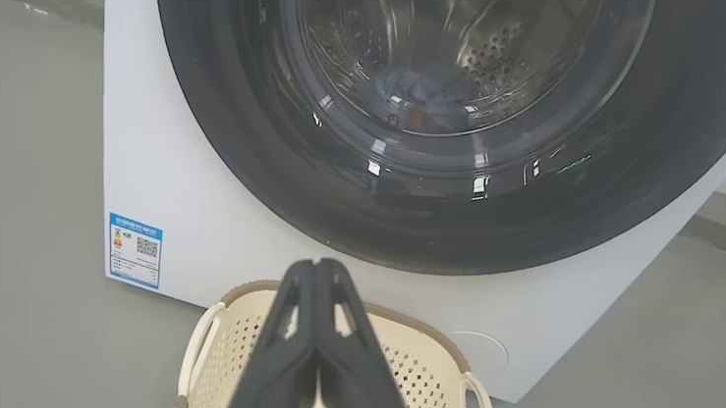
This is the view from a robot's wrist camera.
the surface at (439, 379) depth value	21.0in
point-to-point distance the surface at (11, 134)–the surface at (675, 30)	35.3in
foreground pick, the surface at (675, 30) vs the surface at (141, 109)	the surface at (675, 30)
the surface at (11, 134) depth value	29.1in
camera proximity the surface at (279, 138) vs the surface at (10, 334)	the surface at (279, 138)
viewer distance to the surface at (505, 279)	20.4in
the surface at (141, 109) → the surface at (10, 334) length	11.7in
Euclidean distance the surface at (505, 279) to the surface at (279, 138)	11.0in
